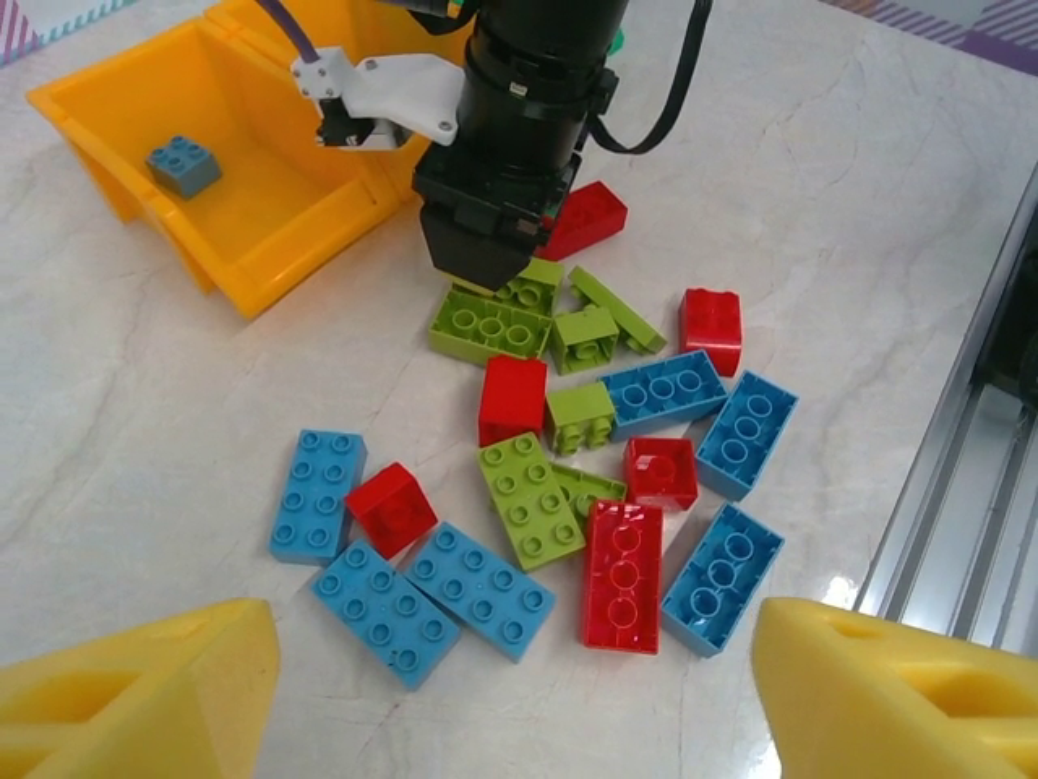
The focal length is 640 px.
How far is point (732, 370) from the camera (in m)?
0.36
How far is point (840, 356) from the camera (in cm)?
37.9
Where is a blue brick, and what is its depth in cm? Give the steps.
Position in the image: (182, 161)
Opposite edges: (168, 144), (200, 191)
Size in the image = sqrt((200 - 168)**2 + (191 - 144)**2) = 57 px
Physical size ~ 3.7 cm
Distance = focal length * physical size / size in the image = 640 * 3.7 / 57 = 41.5 cm
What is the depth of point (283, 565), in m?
0.31
